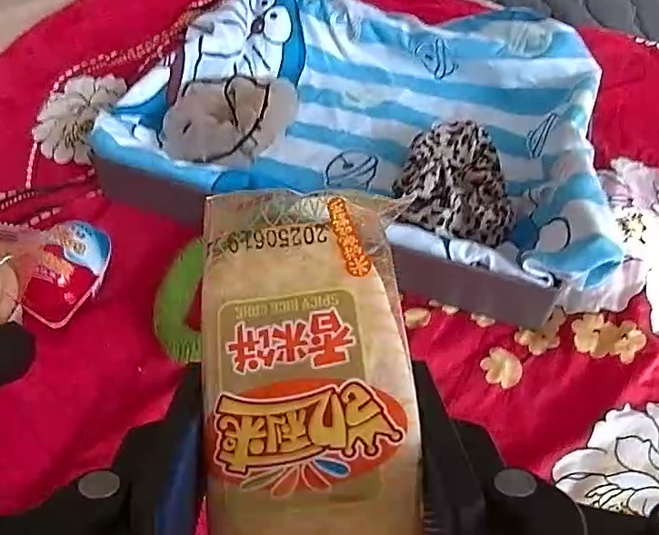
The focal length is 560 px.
Of point column 146, row 297 and point column 255, row 392, which one is farther from the camera?
Point column 146, row 297, I'd say.
the camera and point column 124, row 270 more than 0.48 m apart?
No.
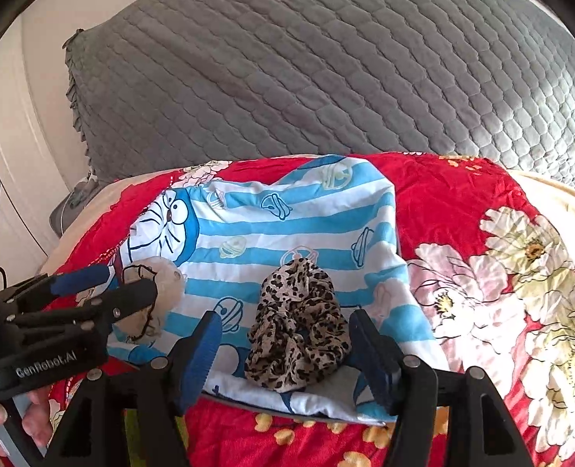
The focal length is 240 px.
Of point column 133, row 175 and point column 156, row 100, which one is farther from the camera?
Point column 133, row 175, I'd say.
the camera and point column 368, row 222 more than 0.4 m apart?
No.
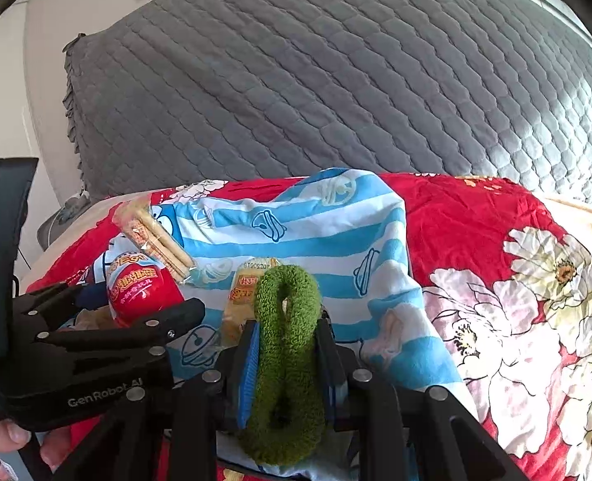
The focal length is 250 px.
Of point column 97, row 248 and point column 447, row 328, which one is farther from the camera?
Point column 97, row 248, I'd say.
the camera and point column 89, row 321 more than 0.3 m apart?
No.
